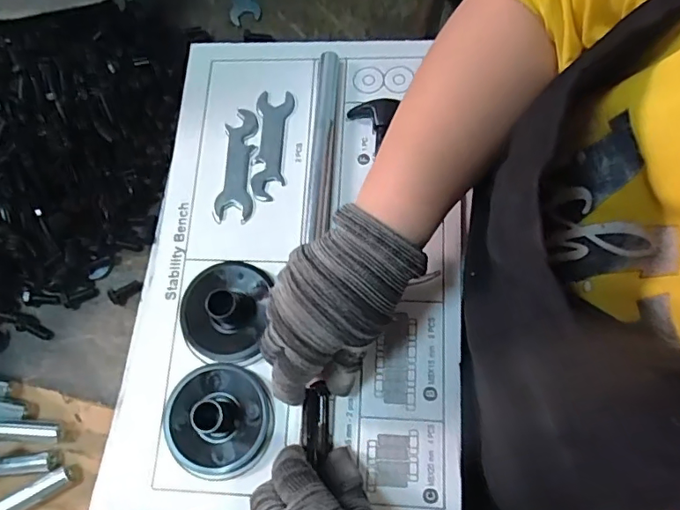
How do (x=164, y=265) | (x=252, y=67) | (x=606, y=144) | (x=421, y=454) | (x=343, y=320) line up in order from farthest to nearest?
(x=252, y=67) > (x=164, y=265) > (x=421, y=454) > (x=343, y=320) > (x=606, y=144)

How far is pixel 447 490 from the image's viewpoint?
0.325 m

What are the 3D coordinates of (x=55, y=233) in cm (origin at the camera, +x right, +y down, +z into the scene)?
(-22.4, -1.6, 40.8)

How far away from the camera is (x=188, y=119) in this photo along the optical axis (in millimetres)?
439

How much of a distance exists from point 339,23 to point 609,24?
11.12 inches

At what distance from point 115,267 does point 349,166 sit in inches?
8.27

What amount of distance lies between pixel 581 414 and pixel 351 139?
0.276 metres

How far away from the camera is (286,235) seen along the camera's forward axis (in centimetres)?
39.0

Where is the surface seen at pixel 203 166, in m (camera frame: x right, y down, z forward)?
(-0.109, -0.071, 0.416)

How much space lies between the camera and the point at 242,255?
1.276 ft

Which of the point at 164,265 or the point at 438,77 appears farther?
the point at 164,265

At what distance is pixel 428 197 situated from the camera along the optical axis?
0.995ft

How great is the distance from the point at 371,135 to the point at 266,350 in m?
0.191

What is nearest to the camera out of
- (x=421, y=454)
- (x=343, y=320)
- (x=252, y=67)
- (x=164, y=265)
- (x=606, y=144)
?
(x=606, y=144)

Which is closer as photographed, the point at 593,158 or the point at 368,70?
the point at 593,158

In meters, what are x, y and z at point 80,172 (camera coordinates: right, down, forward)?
(-0.209, -0.066, 0.420)

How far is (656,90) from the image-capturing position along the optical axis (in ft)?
0.612

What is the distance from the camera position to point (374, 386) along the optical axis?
349mm

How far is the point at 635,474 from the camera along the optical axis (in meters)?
0.178

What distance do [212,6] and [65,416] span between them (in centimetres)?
39.4

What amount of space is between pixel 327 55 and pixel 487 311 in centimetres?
25.6

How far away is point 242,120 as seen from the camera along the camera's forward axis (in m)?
0.422

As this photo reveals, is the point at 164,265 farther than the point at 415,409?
Yes
